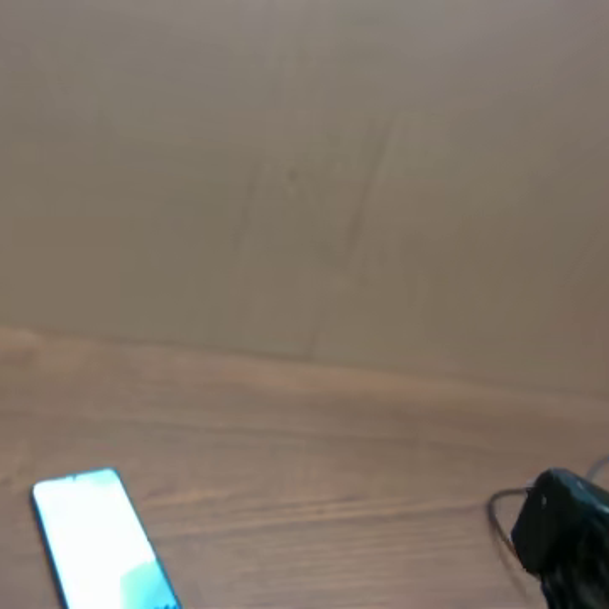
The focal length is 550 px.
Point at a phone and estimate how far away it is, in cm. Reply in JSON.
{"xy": [110, 574], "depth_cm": 39.9}
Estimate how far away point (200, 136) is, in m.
0.621
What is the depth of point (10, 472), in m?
0.472
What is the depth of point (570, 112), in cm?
68.0
